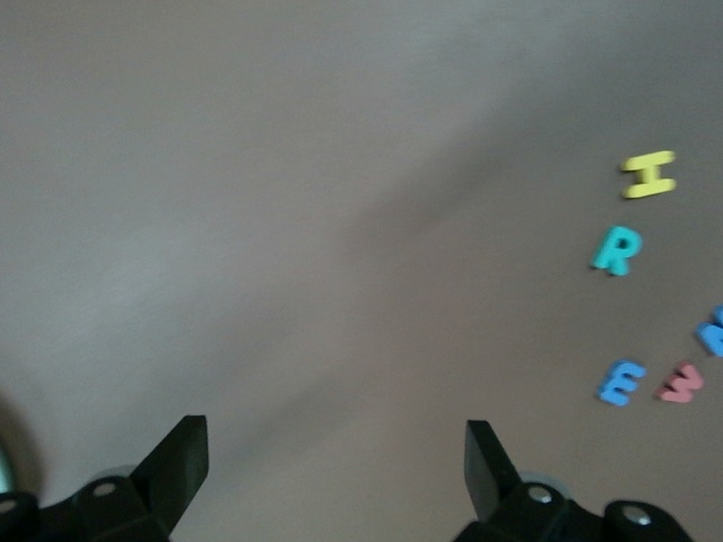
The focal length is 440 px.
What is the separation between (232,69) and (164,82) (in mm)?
46

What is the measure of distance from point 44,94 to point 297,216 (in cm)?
18.5

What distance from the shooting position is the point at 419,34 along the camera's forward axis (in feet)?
0.96

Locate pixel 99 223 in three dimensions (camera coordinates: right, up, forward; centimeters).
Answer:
(-19.0, 3.8, 31.1)

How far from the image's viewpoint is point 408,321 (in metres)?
0.34

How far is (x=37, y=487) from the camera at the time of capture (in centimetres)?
35.8

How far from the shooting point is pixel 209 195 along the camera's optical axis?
0.31 m

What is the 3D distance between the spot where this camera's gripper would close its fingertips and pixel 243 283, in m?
0.19

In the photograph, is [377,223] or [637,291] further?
[637,291]

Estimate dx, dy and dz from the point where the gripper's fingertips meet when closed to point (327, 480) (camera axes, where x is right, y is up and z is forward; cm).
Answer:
(-2.2, -11.2, 20.7)

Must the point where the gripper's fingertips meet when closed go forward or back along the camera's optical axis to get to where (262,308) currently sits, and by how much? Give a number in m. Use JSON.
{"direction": "forward", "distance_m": 0.168}

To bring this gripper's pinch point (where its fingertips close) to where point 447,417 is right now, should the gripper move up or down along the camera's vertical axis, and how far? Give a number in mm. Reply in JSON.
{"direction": "down", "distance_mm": 55}

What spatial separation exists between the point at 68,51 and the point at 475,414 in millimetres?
397

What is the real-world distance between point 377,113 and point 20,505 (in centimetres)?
27.7

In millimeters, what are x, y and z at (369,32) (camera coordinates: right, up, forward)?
(3, 163, 291)

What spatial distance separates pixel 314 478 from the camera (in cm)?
37.0

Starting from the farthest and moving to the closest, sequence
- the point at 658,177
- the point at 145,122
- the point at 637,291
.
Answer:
the point at 637,291
the point at 658,177
the point at 145,122

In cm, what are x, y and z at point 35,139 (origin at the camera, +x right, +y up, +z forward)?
(-22.5, 9.3, 29.6)

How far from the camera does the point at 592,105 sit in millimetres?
310

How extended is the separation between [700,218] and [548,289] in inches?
5.05

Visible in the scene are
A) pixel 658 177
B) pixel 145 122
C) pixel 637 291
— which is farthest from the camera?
pixel 637 291

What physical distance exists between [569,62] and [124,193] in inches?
12.81

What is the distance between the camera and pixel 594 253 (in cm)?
33.6

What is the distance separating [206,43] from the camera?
0.943ft

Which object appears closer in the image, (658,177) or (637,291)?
(658,177)

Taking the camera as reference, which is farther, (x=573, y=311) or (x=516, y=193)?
(x=573, y=311)

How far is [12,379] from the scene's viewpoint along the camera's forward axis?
33.5 cm
